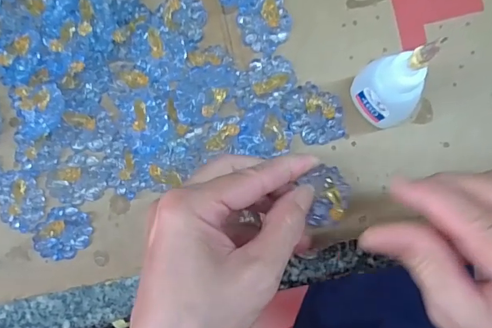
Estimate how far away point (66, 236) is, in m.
0.271
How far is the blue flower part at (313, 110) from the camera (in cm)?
25.5
